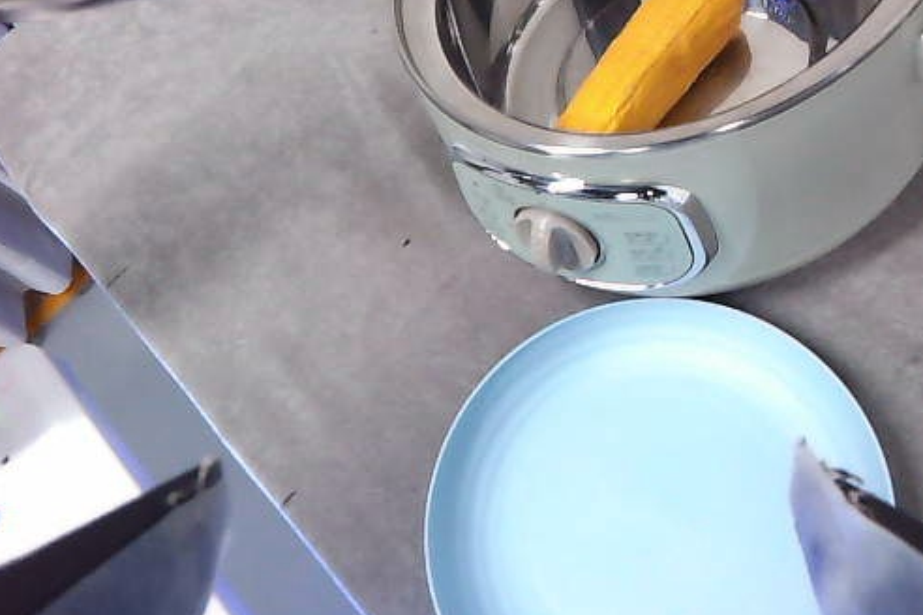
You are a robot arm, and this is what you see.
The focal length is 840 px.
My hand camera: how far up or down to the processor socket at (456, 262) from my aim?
no processor socket visible
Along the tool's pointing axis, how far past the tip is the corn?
around 28.6 cm
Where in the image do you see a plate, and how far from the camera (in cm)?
(651, 522), 37.5 cm
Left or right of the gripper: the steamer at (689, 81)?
right
